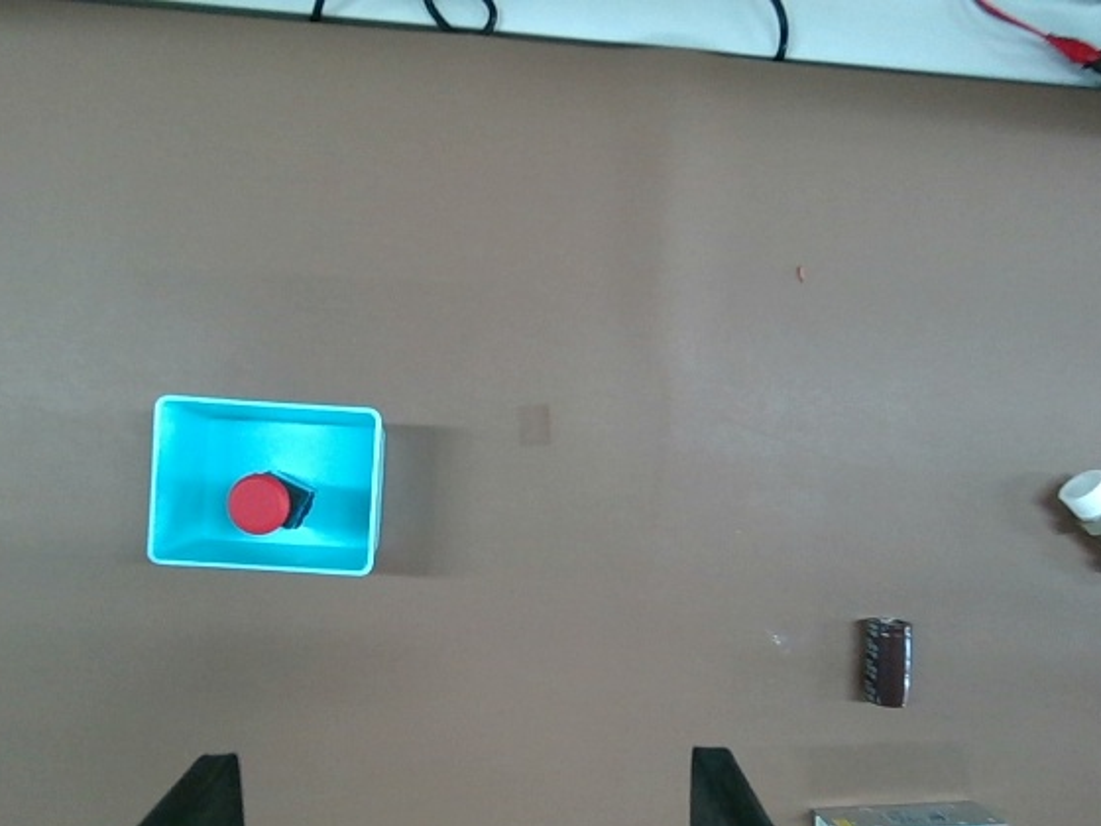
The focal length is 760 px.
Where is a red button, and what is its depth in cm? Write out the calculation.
Location: (258, 496)
Opposite edges: (229, 504), (289, 504)
Size in the image = 289 − 229 = 60 px
Actual size ≈ 3.8 cm
Depth = focal length × actual size ÷ size in the image = 760 × 3.8 ÷ 60 = 48.1 cm
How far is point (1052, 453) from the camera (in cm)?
58.0
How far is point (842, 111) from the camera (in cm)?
56.8
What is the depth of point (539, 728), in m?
0.569
